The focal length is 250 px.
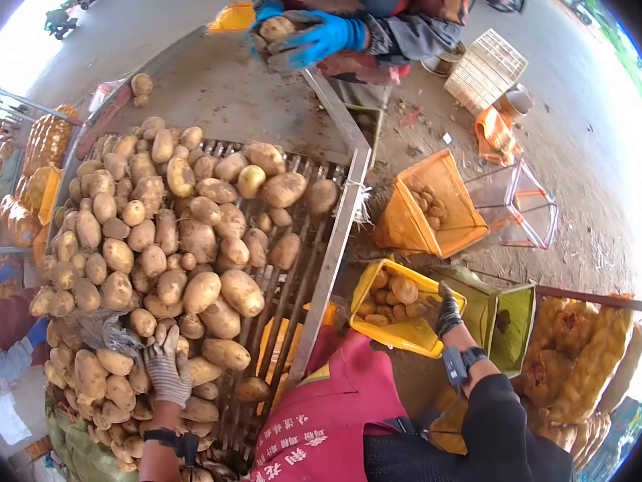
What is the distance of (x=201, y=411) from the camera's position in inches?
15.03

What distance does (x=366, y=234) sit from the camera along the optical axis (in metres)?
1.190

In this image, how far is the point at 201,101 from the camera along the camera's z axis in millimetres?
518

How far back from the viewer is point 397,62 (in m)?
0.380

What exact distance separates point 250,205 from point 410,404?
153.1cm

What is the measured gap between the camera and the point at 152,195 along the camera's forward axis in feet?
1.261

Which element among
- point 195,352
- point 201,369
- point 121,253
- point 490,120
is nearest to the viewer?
point 121,253

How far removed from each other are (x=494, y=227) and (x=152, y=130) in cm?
122.0

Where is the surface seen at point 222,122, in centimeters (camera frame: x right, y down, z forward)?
(-23.1, -28.3, 50.3)

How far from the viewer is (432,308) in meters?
0.557

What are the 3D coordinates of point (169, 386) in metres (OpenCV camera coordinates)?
(-0.279, 0.268, 0.332)

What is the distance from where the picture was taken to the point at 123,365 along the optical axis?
0.307 metres

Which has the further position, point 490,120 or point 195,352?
point 490,120

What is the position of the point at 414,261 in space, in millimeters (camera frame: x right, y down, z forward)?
(492, 108, 1233)

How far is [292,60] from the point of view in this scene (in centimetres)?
29.8

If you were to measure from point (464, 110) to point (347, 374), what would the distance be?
1.652m

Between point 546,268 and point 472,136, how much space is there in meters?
1.000

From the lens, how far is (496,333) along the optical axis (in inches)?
32.11

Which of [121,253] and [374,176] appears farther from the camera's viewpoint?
[374,176]

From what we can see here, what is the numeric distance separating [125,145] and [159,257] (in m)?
0.309

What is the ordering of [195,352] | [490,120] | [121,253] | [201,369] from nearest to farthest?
[121,253] < [201,369] < [195,352] < [490,120]

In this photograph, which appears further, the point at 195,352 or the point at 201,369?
the point at 195,352

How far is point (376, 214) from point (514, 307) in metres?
0.813
